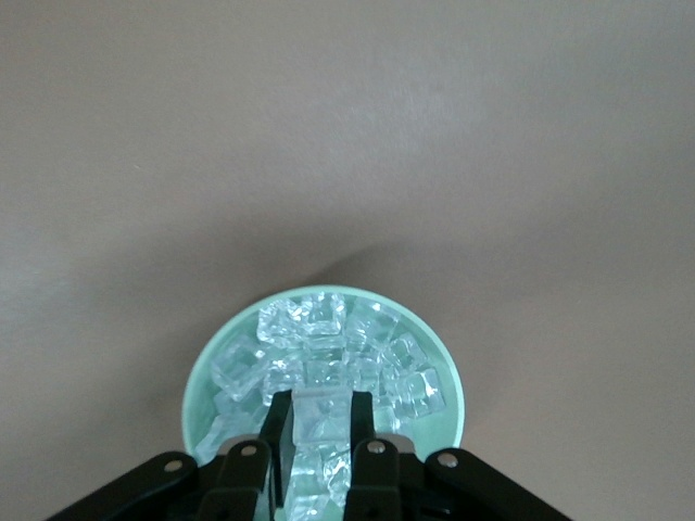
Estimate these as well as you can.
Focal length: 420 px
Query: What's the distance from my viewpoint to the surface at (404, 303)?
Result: 24.8 centimetres
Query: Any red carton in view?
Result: no
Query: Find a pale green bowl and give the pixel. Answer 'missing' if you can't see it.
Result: (445, 376)
